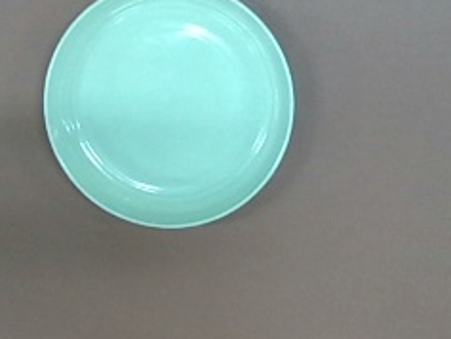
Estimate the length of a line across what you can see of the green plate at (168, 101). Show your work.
Physical span ≈ 19.8 cm
Edges: (44, 103), (294, 103)
Span in the image = 294 − 44 = 250 px
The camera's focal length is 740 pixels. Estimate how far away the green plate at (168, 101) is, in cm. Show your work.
Distance = focal length × physical span / span in the image = 740 × 19.8 / 250 = 58.6 cm
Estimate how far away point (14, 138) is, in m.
0.618
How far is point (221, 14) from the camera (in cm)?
58.7
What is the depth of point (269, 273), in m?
0.628
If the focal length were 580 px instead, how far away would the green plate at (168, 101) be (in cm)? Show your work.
Distance = focal length × physical span / span in the image = 580 × 19.8 / 250 = 45.9 cm
